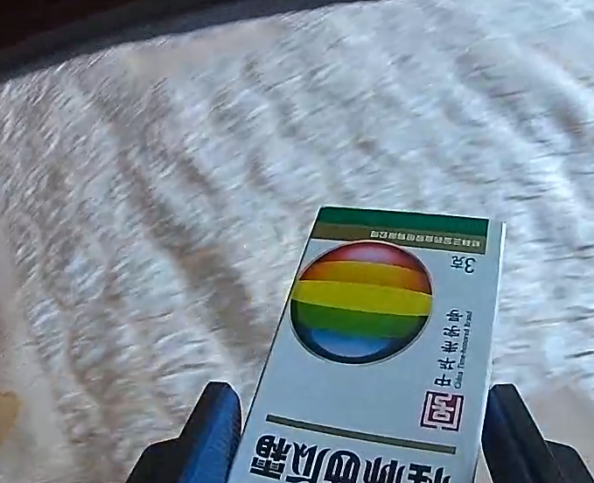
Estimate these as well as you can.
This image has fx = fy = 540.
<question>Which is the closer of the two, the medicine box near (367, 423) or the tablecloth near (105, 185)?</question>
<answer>The medicine box</answer>
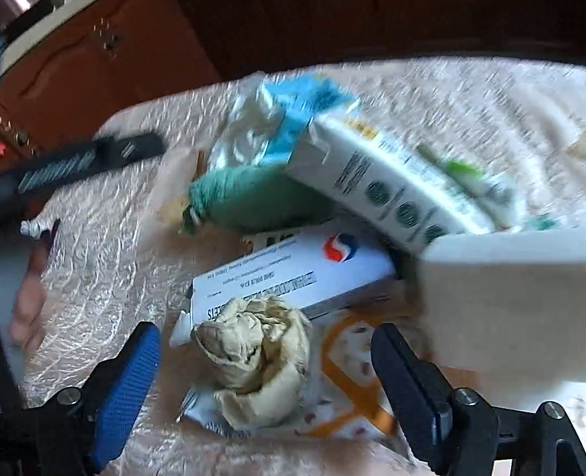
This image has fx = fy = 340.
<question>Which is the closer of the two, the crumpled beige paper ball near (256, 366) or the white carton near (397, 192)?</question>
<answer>The crumpled beige paper ball</answer>
